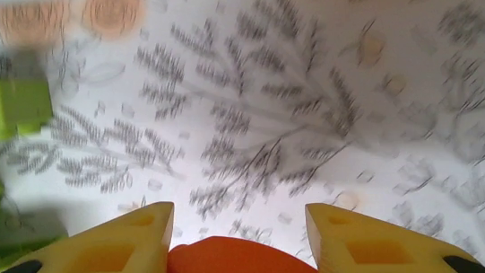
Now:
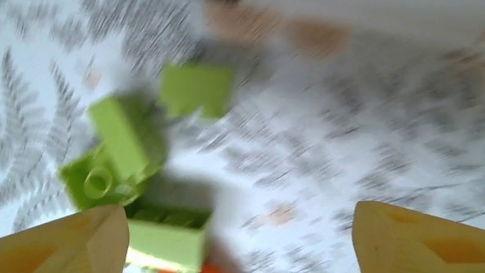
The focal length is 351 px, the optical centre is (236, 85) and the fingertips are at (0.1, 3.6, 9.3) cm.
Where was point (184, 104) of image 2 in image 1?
out of view
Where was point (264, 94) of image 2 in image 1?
[80, 93]
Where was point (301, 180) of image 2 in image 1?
[143, 172]
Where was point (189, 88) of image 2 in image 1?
out of view
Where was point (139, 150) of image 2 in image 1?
out of view
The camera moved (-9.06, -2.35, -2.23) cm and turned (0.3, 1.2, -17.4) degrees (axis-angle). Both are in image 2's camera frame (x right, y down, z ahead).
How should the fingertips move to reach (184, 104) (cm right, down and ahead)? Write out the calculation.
Match in image 1: out of view, so can't triangulate
Estimated depth ≈ 16.1 cm
Right of the camera = (x - centre x) * depth / focal length = (184 - 236) * 16.1 / 351 = -2.4 cm
Down from the camera = (y - centre y) * depth / focal length = (104 - 85) * 16.1 / 351 = 0.9 cm
Offset = (right, down, depth) - fingertips = (-2.4, 0.9, 16.1) - (0.1, 3.6, 9.3) = (-2.5, -2.7, 6.8) cm
Between the fingers? no
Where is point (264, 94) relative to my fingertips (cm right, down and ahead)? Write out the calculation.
Match in image 1: (80, 93)
Lens distortion: small
Corrected for the turn = (80, 93) rotated by (-0.3, -1.2, 17.4) degrees = (76, 46)
Shift in x = 76 - 264 = -188 px
Pixels from centre = 76 - 236 = -160 px
Depth = (focal length * move right - pixels from centre * move ahead) / shift = (351 * (-9.06) - (-160) * (-2.23)) / (-188) = (-3180.06 - 356.8) / (-188) = -3536.86 / (-188) = 18.8 cm
Right of the camera = (x - centre x) * depth / focal length = (264 - 236) * 18.8 / 351 = 1.5 cm
Down from the camera = (y - centre y) * depth / focal length = (94 - 85) * 18.8 / 351 = 0.5 cm
Offset = (right, down, depth) - fingertips = (1.5, 0.5, 18.8) - (0.1, 3.6, 9.3) = (1.4, -3.1, 9.5) cm
Between the fingers? no
